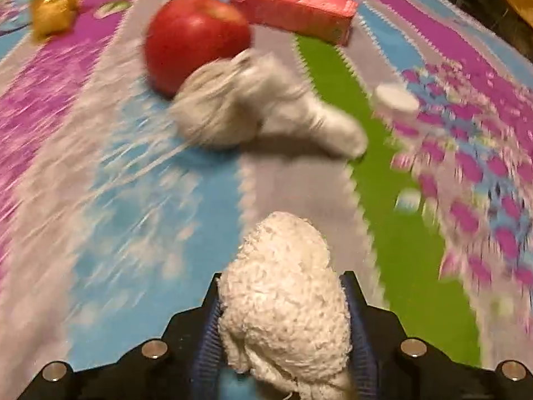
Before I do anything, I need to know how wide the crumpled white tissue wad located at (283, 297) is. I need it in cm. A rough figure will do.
Just about 4 cm.

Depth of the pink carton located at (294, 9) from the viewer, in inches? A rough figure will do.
It's 12 in away.

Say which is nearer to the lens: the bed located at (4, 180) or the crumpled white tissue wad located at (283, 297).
the crumpled white tissue wad

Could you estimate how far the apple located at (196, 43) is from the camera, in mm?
Depth: 192 mm.

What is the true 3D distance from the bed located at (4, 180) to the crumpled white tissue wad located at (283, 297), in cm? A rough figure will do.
Somewhere around 17 cm.

